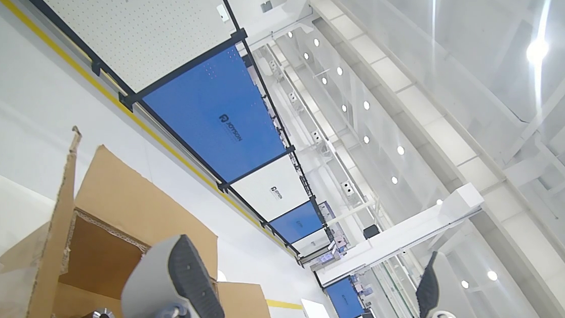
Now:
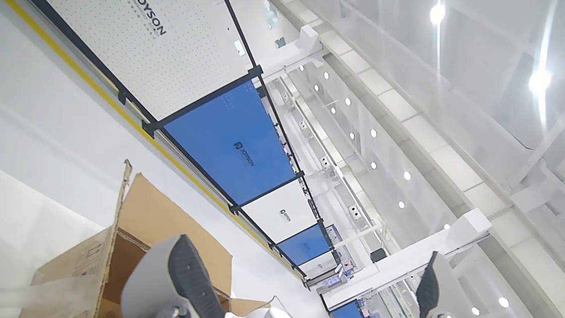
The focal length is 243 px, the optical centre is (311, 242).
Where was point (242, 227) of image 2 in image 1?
[233, 205]
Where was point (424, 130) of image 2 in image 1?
[418, 101]
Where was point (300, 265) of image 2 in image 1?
[294, 243]
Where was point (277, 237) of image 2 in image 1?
[269, 215]
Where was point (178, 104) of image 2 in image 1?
[157, 73]
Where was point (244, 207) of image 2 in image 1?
[233, 185]
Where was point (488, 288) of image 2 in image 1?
[478, 262]
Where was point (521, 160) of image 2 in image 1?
[516, 134]
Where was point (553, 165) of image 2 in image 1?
[547, 139]
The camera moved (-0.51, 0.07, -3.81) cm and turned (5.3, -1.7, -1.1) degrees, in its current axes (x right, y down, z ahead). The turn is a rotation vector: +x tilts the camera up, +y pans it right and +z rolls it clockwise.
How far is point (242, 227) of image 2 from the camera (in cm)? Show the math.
Same point in image 1: (233, 205)
Lens distortion: small
With the camera's turn undone = (233, 205) rotated by (-5.3, 1.7, 1.1) degrees = (242, 227)
Shift in x = 242 - 242 = 0 px, too small to triangulate
Depth ≈ 352.7 cm
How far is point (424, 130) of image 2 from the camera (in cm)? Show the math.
Same point in image 1: (418, 101)
Lens distortion: small
With the camera's turn undone = (418, 101) rotated by (-5.3, 1.7, 1.1) degrees = (424, 130)
Shift in x = 424 - 424 = 0 px, too small to triangulate
Depth ≈ 595.9 cm
